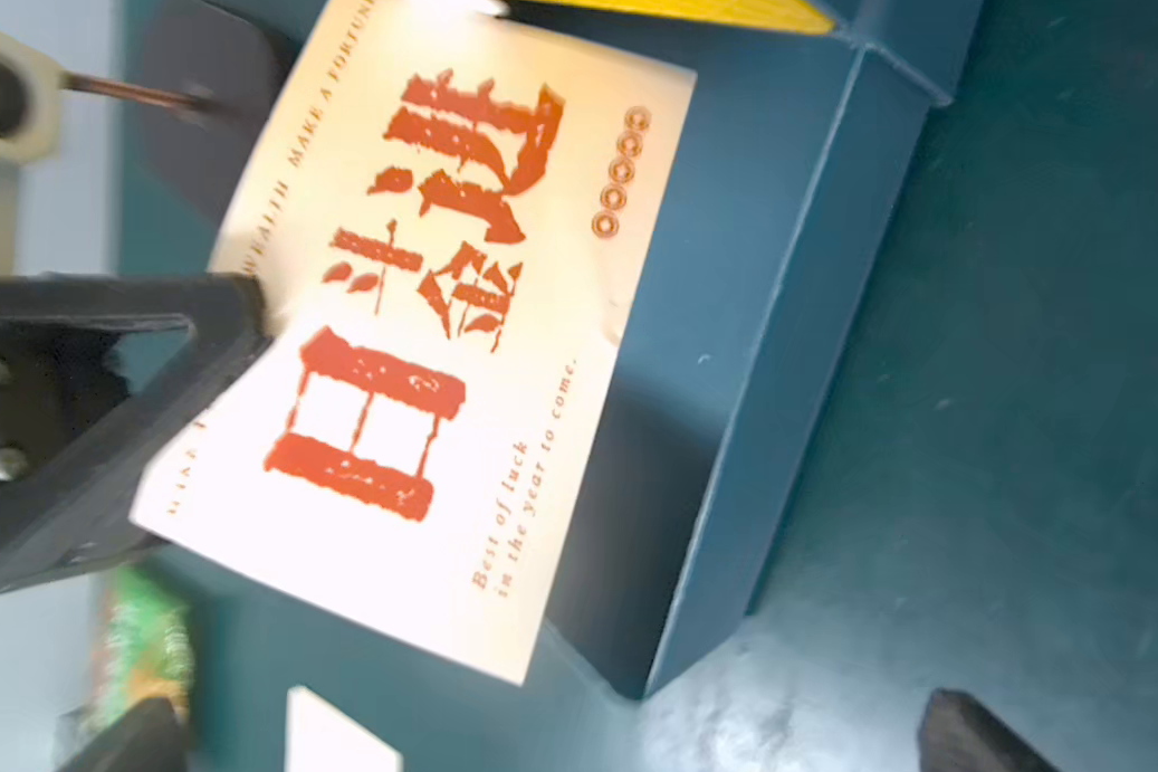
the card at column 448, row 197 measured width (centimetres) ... 9.6
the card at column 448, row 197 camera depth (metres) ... 0.175
